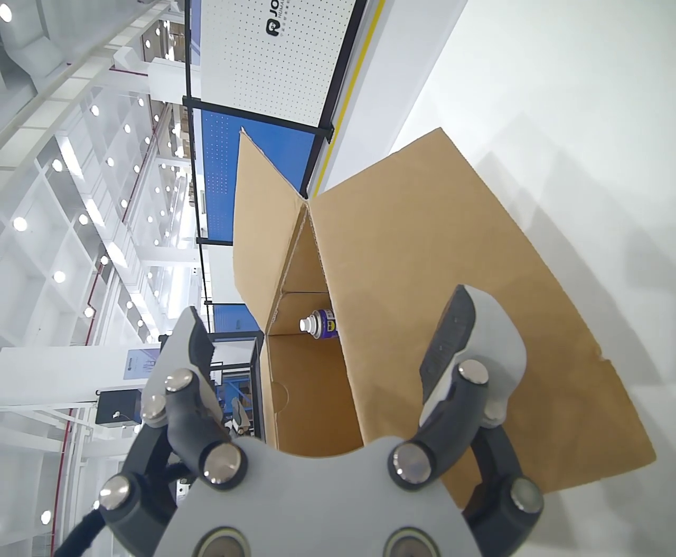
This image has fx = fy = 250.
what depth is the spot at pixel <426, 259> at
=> From where the picture was taken, the spot at pixel <426, 259> is about 15.2 cm away.
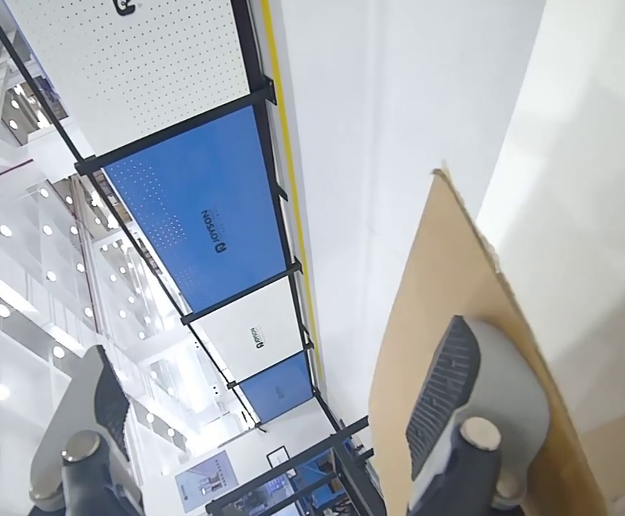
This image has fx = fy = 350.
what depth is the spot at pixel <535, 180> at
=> From where the picture was taken, the spot at pixel <535, 180> is about 20.9 cm away.
